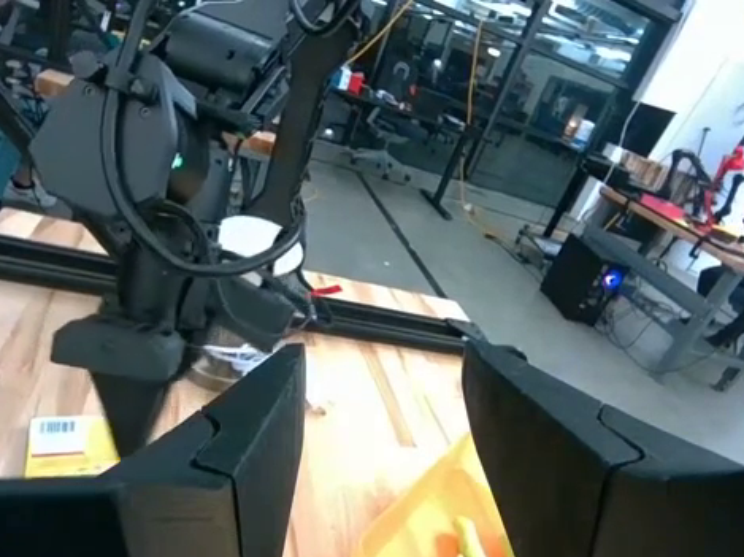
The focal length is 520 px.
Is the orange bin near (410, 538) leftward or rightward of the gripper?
right
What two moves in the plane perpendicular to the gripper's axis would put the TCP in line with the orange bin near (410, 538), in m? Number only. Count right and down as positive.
0.048, 0.329
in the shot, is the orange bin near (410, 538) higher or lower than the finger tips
lower
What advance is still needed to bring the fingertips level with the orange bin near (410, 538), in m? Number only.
0.262
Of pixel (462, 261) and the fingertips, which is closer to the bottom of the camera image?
the fingertips
